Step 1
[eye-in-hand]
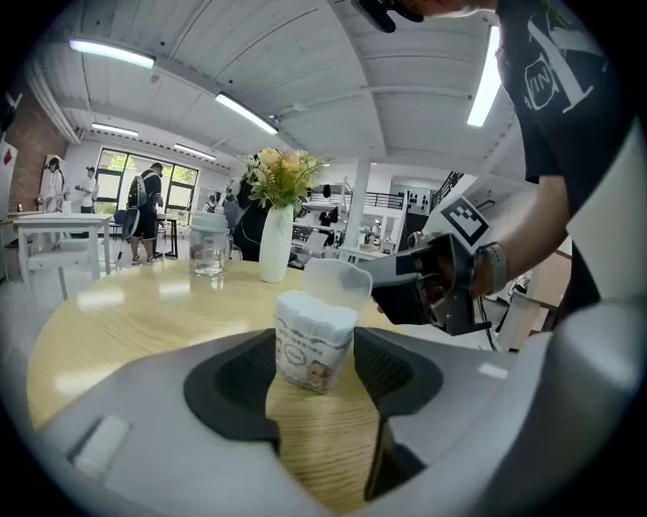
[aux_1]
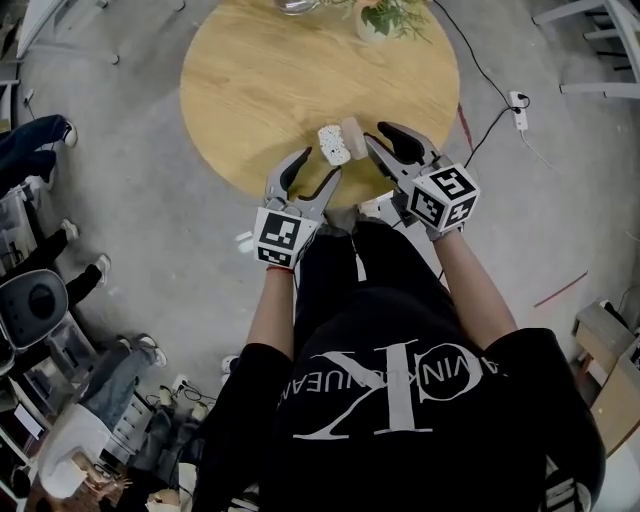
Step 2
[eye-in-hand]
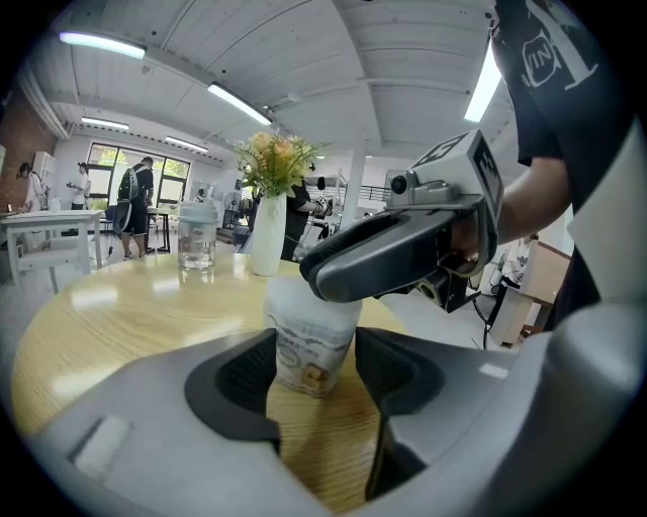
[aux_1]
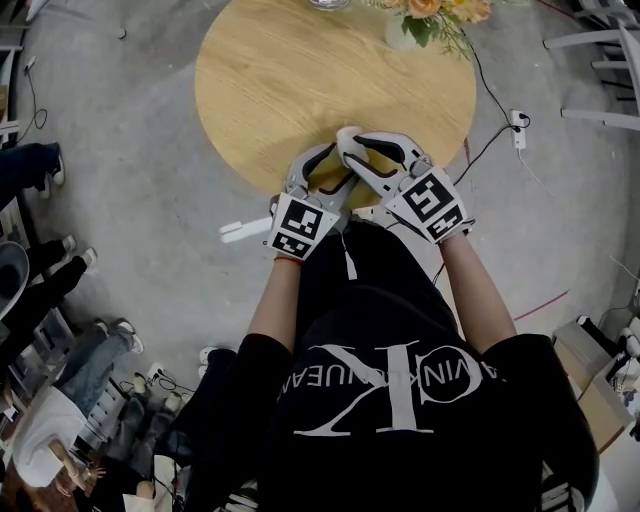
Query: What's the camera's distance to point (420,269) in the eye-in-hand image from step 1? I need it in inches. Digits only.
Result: 5.5
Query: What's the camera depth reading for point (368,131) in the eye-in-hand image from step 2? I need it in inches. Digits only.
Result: 96.7
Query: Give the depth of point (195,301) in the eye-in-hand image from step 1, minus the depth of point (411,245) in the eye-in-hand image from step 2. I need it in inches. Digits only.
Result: 4.7
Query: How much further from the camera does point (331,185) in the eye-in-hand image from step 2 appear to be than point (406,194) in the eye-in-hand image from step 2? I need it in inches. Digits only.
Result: 113.8
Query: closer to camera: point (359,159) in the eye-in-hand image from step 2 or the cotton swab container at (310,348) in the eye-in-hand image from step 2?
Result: cotton swab container at (310,348) in the eye-in-hand image from step 2
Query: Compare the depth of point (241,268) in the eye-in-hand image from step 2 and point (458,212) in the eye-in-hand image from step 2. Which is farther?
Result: point (241,268) in the eye-in-hand image from step 2
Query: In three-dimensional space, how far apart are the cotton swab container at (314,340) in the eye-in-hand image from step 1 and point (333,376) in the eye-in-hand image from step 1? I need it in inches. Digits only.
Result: 1.6
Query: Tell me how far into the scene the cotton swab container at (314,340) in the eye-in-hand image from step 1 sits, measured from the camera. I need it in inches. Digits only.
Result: 4.0
